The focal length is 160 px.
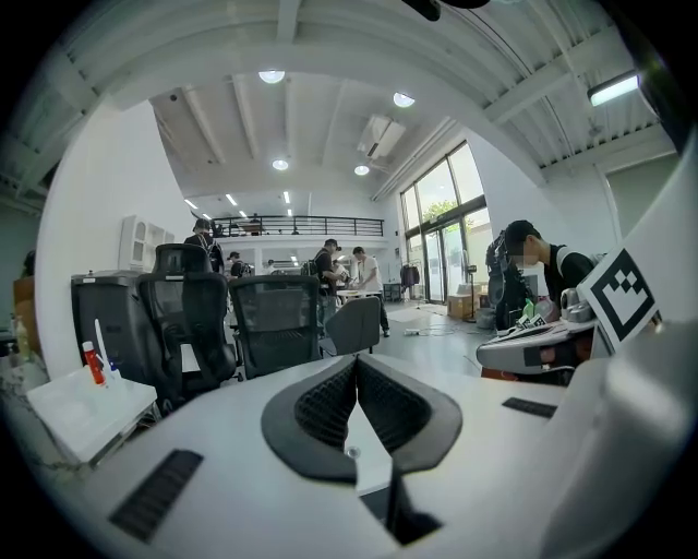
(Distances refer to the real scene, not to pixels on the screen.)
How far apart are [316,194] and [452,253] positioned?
4837mm

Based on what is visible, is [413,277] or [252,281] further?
[413,277]

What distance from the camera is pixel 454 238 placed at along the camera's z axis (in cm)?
410.9

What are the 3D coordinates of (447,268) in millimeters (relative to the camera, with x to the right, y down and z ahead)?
(2845, -247, 4390)

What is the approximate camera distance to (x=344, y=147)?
438.5 cm

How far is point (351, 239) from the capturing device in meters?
6.067

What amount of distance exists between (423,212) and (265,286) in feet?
18.042

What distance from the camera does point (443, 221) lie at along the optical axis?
4.243m

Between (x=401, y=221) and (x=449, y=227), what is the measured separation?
197.6cm

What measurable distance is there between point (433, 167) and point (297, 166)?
4410mm

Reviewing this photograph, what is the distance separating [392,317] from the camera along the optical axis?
3.759m

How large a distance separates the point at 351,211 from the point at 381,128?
306.4 centimetres

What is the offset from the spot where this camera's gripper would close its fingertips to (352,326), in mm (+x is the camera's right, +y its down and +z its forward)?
(12, 281, 952)

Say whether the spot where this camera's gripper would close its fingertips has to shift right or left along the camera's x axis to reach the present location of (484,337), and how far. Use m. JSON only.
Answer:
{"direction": "right", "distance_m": 1.954}

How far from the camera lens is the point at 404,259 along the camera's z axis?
5.754 meters

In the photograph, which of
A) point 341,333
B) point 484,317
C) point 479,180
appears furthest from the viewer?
point 479,180

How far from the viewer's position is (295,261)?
5.427 meters

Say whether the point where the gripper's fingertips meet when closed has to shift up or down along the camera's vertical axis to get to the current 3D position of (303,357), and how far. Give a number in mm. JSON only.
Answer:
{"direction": "down", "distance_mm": 434}

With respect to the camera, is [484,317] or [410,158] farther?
[410,158]

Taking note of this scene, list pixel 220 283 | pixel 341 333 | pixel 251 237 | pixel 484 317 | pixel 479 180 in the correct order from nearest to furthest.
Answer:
pixel 220 283, pixel 341 333, pixel 484 317, pixel 479 180, pixel 251 237

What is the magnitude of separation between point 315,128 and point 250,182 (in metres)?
2.670

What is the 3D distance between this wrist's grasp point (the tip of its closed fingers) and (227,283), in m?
0.877

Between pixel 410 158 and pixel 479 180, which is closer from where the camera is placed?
pixel 479 180

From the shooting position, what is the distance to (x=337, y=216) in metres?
5.906

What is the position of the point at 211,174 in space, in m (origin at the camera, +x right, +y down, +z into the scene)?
(-4.443, -3.283, 3.837)

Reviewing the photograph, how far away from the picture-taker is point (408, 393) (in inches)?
2.50

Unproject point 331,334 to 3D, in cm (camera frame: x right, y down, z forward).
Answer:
(-12.3, 37.9, 103.6)
